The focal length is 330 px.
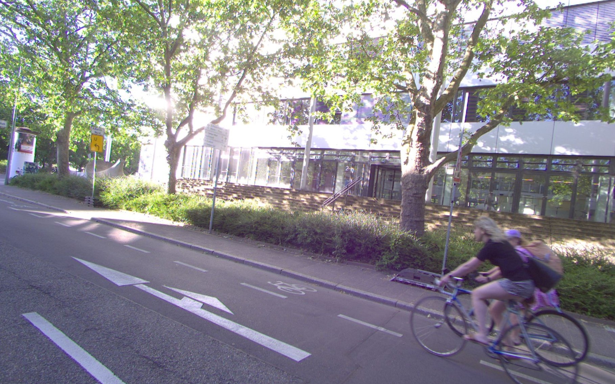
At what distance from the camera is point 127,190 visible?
1497 cm

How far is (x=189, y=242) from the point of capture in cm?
938

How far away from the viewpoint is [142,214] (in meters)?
13.8

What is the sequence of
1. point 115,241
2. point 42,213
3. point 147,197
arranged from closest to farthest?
point 115,241
point 42,213
point 147,197

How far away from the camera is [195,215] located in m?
12.4

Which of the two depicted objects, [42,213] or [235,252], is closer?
[235,252]

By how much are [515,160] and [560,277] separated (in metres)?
22.5

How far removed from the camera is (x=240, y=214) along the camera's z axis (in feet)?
38.5

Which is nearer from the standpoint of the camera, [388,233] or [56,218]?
[388,233]

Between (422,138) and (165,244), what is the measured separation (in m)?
7.48

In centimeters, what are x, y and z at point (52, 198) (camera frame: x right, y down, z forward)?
(-1296, 34, 1708)

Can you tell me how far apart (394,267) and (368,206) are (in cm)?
923

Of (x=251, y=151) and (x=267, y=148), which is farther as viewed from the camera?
(x=251, y=151)

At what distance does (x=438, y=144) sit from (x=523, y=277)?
1425cm

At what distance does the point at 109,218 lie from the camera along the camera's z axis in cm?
1224

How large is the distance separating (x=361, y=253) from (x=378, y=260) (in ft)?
1.46

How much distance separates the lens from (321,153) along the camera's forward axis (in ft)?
99.2

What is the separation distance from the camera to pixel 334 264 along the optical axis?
336 inches

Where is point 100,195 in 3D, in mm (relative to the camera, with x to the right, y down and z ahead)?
(-9572, 147, 15520)

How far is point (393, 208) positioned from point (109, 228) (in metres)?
12.1

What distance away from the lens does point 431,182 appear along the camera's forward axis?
8711 mm

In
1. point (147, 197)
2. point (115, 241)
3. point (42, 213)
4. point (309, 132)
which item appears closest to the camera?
point (115, 241)

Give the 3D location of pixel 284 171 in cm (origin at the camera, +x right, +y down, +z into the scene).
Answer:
(-212, -183, 3074)
